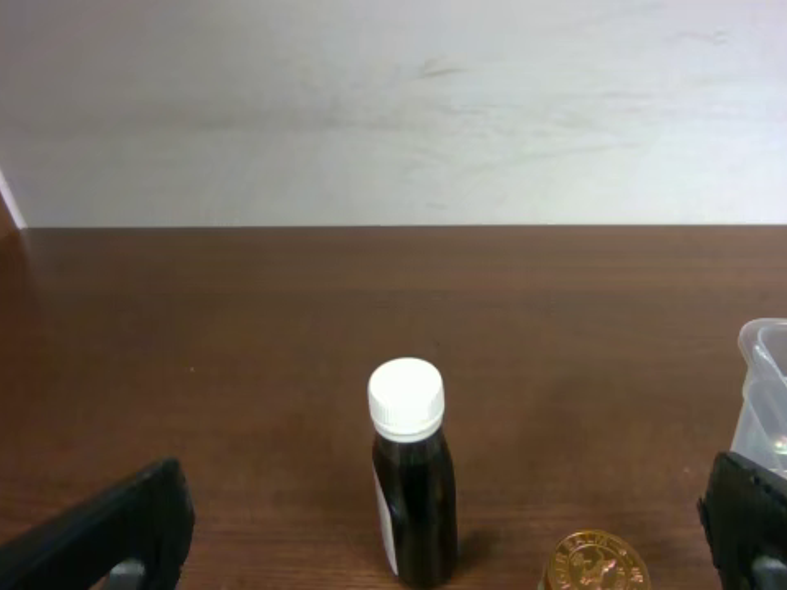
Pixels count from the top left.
<question>Sweeping the gold-lidded small jar at (594, 562) away from the dark bottle at (405, 387) means moving it which way in the image, left or right? Format: JSON</question>
<answer>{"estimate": "right"}</answer>
<question>If the gripper moves left in the camera's view, relative to the gold-lidded small jar at (594, 562) is it heading away from it or toward it? Format: JSON</question>
<answer>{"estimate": "away from it"}</answer>
<question>If this photo were flipped upside down, would the dark bottle at (405, 387) appear above the gold-lidded small jar at (594, 562)? Format: JSON</question>
<answer>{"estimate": "no"}</answer>
<question>If objects in the photo were listed from top to bottom, which of the dark bottle at (405, 387) or the gold-lidded small jar at (594, 562) would come later? Format: JSON</question>
<answer>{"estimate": "the gold-lidded small jar"}</answer>
